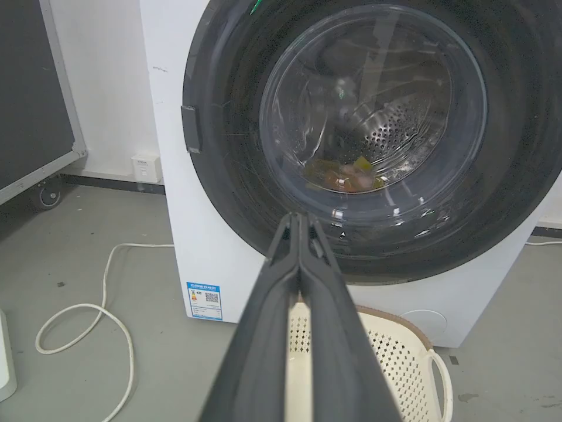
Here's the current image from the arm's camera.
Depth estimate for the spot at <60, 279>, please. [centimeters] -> 79.6 centimetres
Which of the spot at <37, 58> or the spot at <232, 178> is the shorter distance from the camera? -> The spot at <232, 178>
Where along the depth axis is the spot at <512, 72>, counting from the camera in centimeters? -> 30.1 centimetres
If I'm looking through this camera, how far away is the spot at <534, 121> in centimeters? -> 31.6 centimetres
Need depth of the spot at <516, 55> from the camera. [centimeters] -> 28.8 centimetres
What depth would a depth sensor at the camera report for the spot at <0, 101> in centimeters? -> 78.9 centimetres
